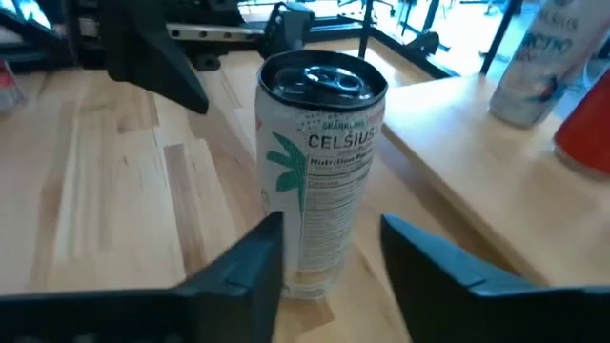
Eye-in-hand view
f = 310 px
Relative to my fingers, the red can at (583, 133) is on my right.
For a straight-on approach to the canned beverage at (322, 89), shift the end effector 1cm left and 4cm up.
